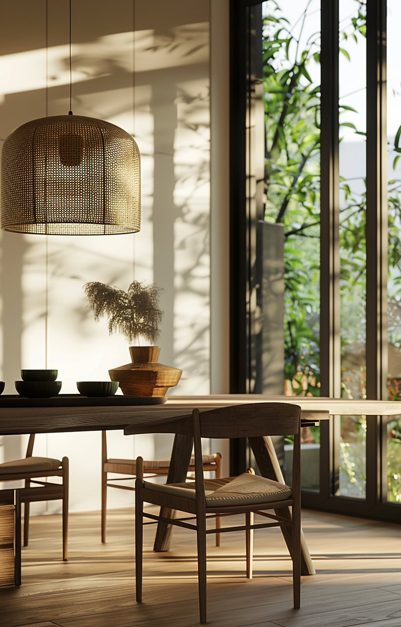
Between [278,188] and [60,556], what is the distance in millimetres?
2956

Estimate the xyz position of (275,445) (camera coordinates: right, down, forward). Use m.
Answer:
(0.53, 0.93, 5.26)

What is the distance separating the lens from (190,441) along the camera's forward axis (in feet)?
12.0

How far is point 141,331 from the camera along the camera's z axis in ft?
13.0

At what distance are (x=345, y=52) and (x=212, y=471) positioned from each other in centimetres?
306

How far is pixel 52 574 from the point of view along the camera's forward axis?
3301 millimetres

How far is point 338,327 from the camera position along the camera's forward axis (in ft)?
15.8

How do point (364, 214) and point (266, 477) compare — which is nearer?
point (266, 477)

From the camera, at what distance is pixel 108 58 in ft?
16.7

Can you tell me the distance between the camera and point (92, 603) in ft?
9.33

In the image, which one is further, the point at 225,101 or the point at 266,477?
the point at 225,101

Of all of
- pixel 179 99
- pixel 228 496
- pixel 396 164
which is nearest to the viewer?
pixel 228 496

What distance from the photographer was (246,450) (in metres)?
5.49

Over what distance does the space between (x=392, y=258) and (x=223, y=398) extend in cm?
154

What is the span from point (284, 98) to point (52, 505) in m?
3.19

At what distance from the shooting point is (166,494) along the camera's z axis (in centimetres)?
273

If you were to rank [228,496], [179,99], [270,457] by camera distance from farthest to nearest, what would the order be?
[179,99] > [270,457] > [228,496]

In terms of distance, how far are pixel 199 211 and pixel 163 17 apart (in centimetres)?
139

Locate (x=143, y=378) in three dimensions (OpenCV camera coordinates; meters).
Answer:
(-0.27, 0.30, 3.49)

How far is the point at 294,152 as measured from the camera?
5195 mm

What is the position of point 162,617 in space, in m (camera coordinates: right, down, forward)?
(-0.13, 1.07, 2.64)

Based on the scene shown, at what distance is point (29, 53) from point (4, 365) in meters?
1.99

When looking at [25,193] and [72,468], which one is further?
[72,468]
